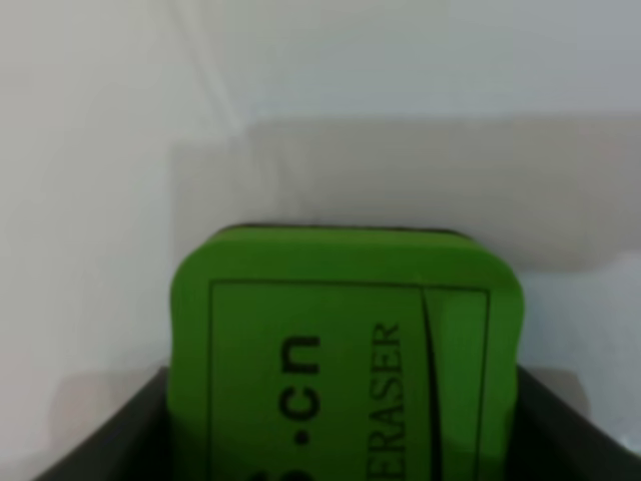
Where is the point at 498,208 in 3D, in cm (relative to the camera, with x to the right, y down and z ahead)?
(3.2, -0.6, 11.2)

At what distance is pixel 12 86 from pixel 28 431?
6.9 centimetres

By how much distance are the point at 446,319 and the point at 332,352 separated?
0.018m

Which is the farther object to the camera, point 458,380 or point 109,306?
point 109,306

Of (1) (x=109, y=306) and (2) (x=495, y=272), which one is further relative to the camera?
(1) (x=109, y=306)

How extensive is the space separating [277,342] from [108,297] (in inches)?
1.82

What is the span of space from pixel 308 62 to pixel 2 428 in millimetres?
97

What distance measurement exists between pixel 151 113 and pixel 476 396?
0.074 meters

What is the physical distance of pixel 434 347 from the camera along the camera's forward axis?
0.297ft

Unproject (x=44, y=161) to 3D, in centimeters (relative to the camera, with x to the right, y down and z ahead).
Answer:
(-5.2, -1.5, 11.6)

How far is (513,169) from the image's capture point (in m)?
0.110

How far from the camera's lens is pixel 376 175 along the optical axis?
0.112 m

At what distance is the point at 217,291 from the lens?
0.294 feet

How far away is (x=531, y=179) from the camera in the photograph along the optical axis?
110 millimetres

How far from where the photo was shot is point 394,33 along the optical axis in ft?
0.351

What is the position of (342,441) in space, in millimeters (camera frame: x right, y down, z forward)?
(3, 30, 92)

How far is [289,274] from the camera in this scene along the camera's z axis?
90mm

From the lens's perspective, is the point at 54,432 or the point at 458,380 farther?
the point at 54,432

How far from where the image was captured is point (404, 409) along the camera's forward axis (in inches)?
3.62

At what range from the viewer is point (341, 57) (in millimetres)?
108

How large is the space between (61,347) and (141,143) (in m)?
0.045
